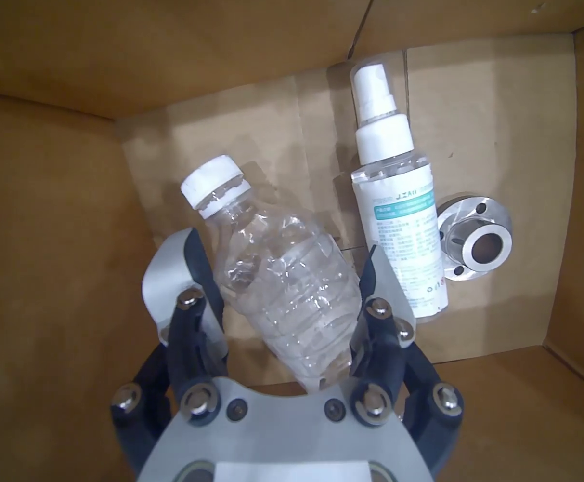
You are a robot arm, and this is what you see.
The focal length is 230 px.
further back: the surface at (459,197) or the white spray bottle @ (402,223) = the surface at (459,197)
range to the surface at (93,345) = 4 in
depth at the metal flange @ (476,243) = 5 in
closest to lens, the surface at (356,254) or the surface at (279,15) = the surface at (279,15)
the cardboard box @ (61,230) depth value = 4 in
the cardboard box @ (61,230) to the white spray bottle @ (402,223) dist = 7 in
